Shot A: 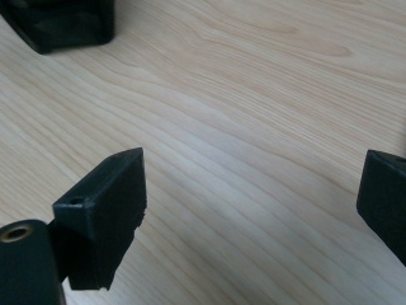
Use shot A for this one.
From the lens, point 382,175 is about 0.08 m away.
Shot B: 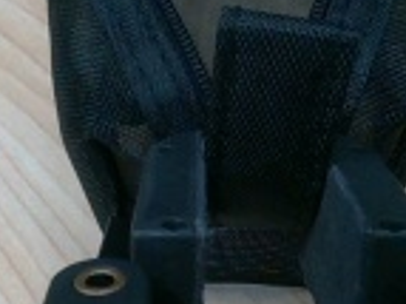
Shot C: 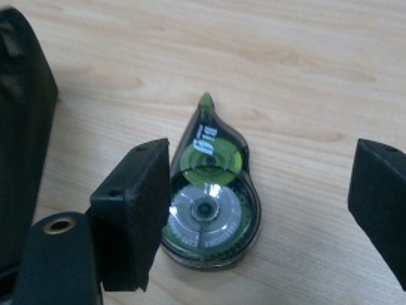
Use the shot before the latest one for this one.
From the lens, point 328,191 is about 0.09 m away.
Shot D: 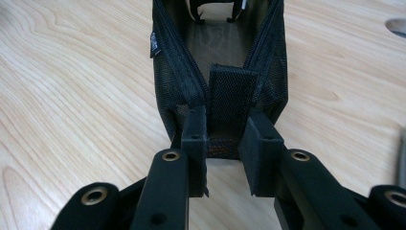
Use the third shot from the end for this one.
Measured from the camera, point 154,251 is 0.07 m away.
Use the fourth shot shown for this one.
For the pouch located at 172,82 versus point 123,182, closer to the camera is the pouch located at 172,82.
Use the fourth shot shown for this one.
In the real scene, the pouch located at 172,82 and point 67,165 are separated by 0.11 m, point to point.
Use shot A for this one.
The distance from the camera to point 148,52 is 0.20 m.
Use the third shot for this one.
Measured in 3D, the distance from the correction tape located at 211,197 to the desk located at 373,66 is 0.16 m.
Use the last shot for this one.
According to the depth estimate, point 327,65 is 0.21 m from the camera.
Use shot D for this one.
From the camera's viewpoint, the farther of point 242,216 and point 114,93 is point 114,93.
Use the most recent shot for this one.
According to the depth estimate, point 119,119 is 0.18 m from the camera.
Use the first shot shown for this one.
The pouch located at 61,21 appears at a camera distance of 0.19 m.
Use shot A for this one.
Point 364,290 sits 0.10 m from the camera.
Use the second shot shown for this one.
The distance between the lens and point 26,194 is 0.17 m.
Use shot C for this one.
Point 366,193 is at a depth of 0.09 m.
